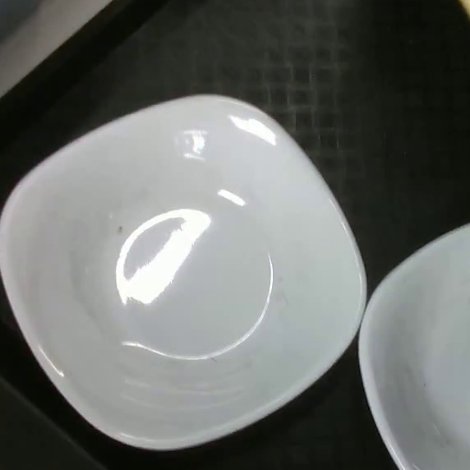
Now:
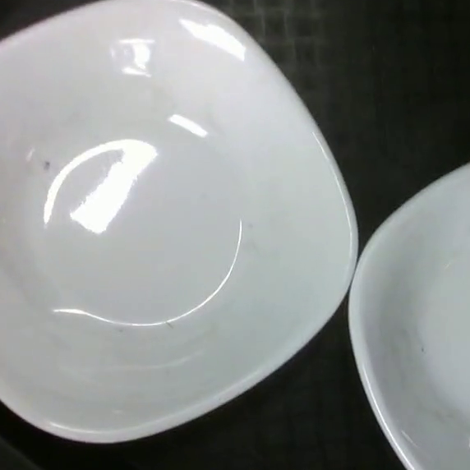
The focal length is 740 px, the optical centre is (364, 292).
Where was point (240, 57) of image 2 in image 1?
[274, 144]
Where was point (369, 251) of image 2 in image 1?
[375, 299]
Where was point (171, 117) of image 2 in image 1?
[219, 192]
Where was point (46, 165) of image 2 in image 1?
[119, 229]
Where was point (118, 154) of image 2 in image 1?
[178, 221]
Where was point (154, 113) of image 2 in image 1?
[206, 188]
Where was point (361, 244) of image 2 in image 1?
[369, 294]
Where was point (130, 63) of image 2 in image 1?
[189, 149]
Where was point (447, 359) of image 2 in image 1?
[445, 392]
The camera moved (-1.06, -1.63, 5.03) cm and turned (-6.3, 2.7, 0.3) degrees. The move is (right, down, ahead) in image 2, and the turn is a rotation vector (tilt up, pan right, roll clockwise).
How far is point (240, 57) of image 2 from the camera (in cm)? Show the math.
Same point in image 1: (274, 144)
Lens distortion: small
Corrected for the turn = (274, 144) rotated by (6.3, -2.7, -0.3) degrees = (234, 56)
Parallax in x = 234 - 240 = -6 px, too small to triangulate
Estimated depth ~ 23.9 cm
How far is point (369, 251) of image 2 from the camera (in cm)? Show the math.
Same point in image 1: (375, 299)
Lens distortion: small
Corrected for the turn = (375, 299) rotated by (6.3, -2.7, -0.3) degrees = (340, 217)
Parallax in y = 217 - 251 = -34 px
Pixels from centre = 217 - 292 = -75 px
Depth = (focal length * move down - pixels from centre * move ahead) / parallax = (740 * (-1.63) - (-75) * 5.03) / (-34) = (-1206.2 - (-377.25)) / (-34) = -828.95 / (-34) = 24.4 cm
